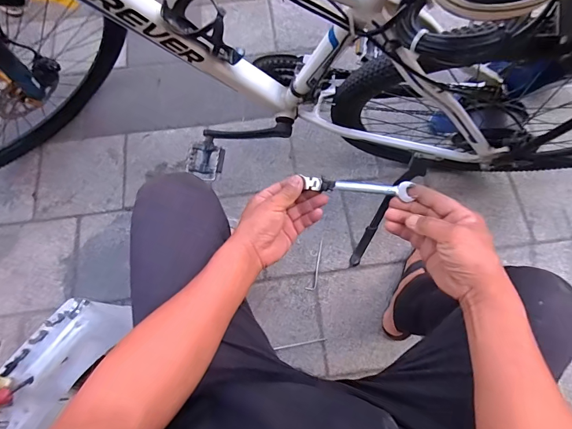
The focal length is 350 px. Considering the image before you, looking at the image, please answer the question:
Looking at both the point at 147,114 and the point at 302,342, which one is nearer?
the point at 302,342

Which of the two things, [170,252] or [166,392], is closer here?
[166,392]

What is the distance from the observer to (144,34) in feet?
1.68

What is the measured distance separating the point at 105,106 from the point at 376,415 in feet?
3.71

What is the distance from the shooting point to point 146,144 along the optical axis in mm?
1069

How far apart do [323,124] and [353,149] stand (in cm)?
33.3

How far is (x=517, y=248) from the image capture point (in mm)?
979

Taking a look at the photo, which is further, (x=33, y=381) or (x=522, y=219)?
(x=522, y=219)

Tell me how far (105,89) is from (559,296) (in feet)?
3.96

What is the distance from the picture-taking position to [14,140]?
0.96 m

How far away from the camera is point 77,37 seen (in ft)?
2.75

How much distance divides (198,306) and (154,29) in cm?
39.9

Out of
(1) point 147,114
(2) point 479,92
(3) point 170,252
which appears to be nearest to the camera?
(3) point 170,252

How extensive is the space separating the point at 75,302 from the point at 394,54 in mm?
671

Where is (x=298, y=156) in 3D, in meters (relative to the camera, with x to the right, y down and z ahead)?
(0.039, -0.175, 1.058)

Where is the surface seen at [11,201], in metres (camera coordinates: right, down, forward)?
(-0.775, -0.038, 1.012)

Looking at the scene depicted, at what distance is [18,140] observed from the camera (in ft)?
3.21

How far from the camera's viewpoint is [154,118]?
3.910 ft

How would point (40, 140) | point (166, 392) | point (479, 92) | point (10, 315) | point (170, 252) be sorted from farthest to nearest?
point (40, 140)
point (10, 315)
point (479, 92)
point (170, 252)
point (166, 392)

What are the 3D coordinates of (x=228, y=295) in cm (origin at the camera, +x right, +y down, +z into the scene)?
(-7.3, 10.2, 45.8)

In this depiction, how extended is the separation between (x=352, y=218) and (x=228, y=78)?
543 millimetres

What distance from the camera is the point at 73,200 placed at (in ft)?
3.31

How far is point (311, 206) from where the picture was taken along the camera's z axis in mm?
527
